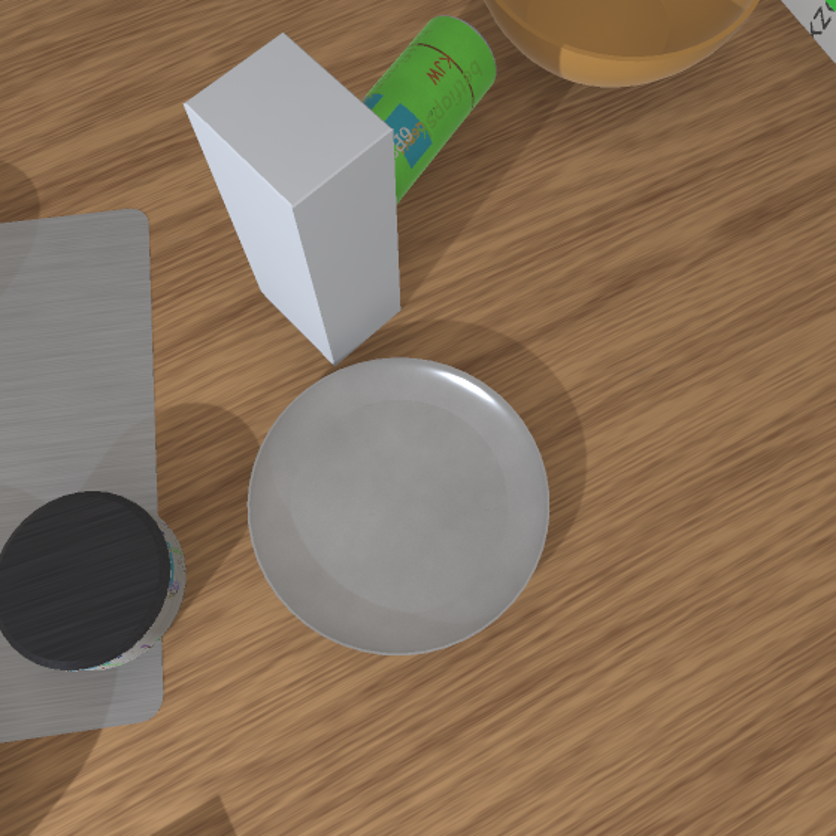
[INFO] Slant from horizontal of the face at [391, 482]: 0 deg
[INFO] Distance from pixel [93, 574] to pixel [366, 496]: 5.4 in
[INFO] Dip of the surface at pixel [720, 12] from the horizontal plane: 55 deg
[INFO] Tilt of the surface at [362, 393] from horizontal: 23 deg
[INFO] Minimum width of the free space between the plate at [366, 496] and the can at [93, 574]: 1.5 in
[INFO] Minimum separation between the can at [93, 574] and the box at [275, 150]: 4.9 in
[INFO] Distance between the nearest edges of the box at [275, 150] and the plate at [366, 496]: 0.4 in
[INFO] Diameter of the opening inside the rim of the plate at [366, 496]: 6.1 in
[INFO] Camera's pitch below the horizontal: 72 deg
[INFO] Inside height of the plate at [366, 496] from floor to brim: 0.5 in
